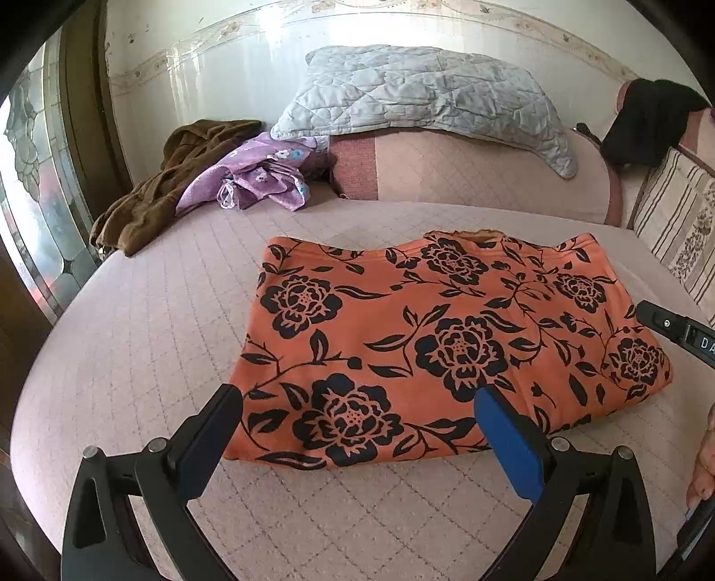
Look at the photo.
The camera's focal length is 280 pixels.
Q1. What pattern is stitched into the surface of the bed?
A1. It has a quilted pattern of crisscrossing diamond lines.

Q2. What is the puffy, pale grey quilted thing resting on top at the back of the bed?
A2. A pillow

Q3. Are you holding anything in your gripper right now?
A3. No, your gripper's jaws are open and there is nothing between them but the view of the bed and cloth.

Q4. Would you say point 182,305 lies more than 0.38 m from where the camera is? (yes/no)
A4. no

